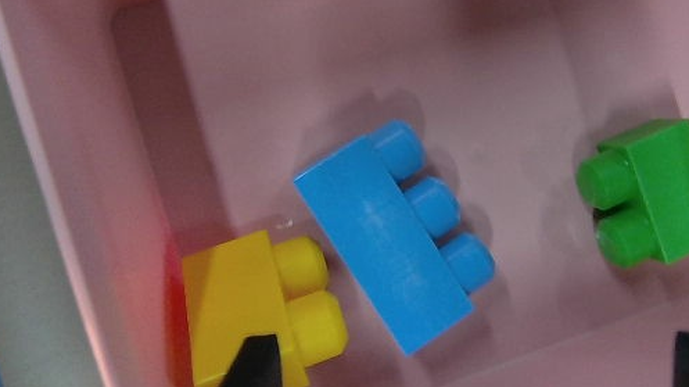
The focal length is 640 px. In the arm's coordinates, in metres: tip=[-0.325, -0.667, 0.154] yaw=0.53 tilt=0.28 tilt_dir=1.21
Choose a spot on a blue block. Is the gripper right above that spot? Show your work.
Blue block: at (381, 228)
Where the gripper would land: (398, 259)
Offset right in the image ≈ -0.008 m
Offset up in the image ≈ 0.014 m
Image right, in the arm's axes = (cos(yaw), sin(yaw)) = (cos(0.53), sin(0.53)) = (0.863, 0.506)
Image up, in the arm's axes = (-sin(yaw), cos(yaw)) = (-0.506, 0.863)
Move = offset right · image right + offset up · image up = -0.008 · (0.863, 0.506) + 0.014 · (-0.506, 0.863) = (-0.014, 0.008) m
Target = tip + move = (-0.325, -0.667) + (-0.014, 0.008) = (-0.339, -0.659) m
Length of the move = √((-0.014)² + 0.008²) = 0.016 m
Lined up (within 0.02 m)? 0.016 < 0.02, so yes
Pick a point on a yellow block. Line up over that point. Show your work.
Yellow block: at (250, 286)
Where the gripper would land: (398, 259)
Offset right in the image ≈ -0.064 m
Offset up in the image ≈ -0.010 m
Image right, in the arm's axes = (cos(yaw), sin(yaw)) = (cos(0.53), sin(0.53)) = (0.863, 0.506)
Image up, in the arm's axes = (-sin(yaw), cos(yaw)) = (-0.506, 0.863)
Move = offset right · image right + offset up · image up = -0.064 · (0.863, 0.506) + (-0.010) · (-0.506, 0.863) = (-0.050, -0.041) m
Target = tip + move = (-0.325, -0.667) + (-0.050, -0.041) = (-0.375, -0.708) m
Length of the move = √((-0.050)² + (-0.041)²) = 0.065 m
Lined up to begin with (within 0.02 m)? 0.065 ≥ 0.02, so no
